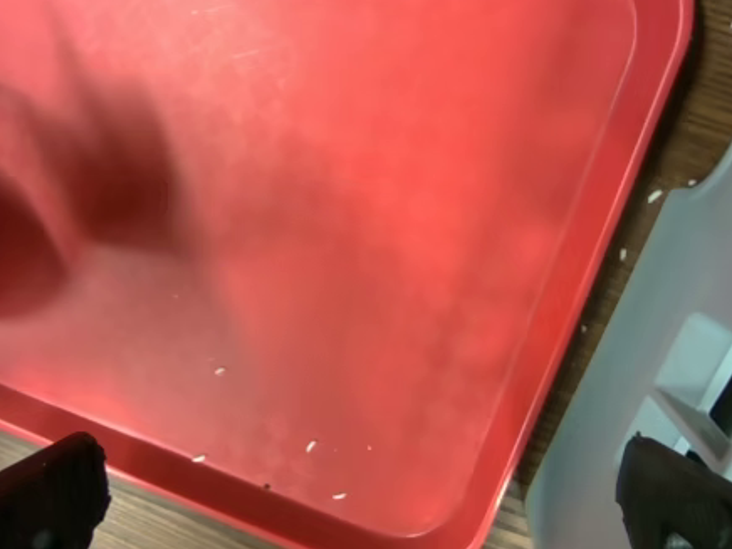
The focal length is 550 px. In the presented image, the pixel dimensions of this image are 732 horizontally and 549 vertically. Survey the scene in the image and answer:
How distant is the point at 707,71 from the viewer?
200mm

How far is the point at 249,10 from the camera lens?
22.5cm

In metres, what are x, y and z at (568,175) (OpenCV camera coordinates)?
(0.081, -0.040, 0.217)

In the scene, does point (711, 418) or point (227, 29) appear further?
point (227, 29)

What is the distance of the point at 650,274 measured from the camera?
206 mm

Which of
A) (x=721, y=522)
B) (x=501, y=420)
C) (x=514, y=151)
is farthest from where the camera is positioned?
(x=501, y=420)

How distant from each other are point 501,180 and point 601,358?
0.273 ft

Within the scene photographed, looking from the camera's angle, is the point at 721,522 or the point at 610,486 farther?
the point at 610,486

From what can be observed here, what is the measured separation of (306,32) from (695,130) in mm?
158

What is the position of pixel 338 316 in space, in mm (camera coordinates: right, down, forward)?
(-13, 19, 248)

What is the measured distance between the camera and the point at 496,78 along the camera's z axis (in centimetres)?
21.3

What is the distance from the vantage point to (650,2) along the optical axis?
0.634ft

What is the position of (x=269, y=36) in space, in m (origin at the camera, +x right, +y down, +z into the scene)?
(-0.041, -0.100, 0.226)

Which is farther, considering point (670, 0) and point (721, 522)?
point (670, 0)

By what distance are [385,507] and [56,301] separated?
19.4 cm

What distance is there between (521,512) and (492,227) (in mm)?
135

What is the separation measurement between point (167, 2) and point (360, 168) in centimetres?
11.1

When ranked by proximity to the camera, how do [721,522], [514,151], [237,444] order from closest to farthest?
1. [721,522]
2. [514,151]
3. [237,444]

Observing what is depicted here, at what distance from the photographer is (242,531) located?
0.288 m

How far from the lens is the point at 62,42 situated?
0.800 ft

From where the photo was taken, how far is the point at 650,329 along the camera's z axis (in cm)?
19.2

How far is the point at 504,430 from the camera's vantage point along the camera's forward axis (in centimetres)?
23.9

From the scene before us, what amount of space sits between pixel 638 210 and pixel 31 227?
0.280m
